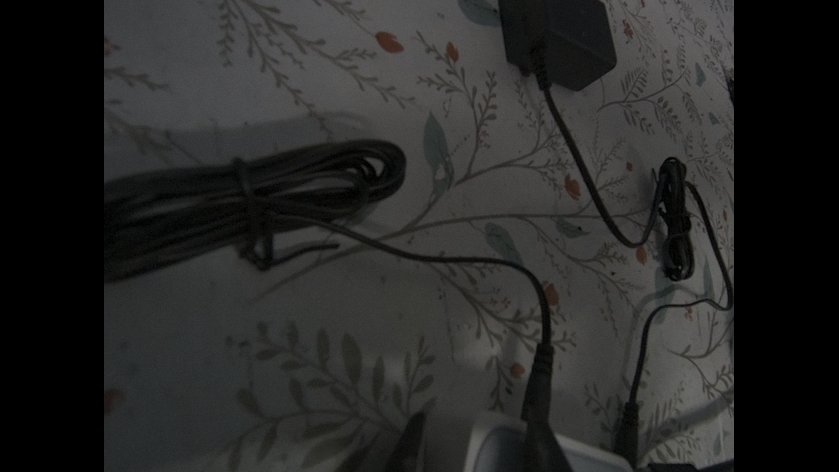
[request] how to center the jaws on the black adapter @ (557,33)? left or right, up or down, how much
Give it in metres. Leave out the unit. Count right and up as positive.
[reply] [0.036, 0.082]
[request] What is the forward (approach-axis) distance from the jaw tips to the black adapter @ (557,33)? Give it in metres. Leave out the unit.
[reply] 0.108
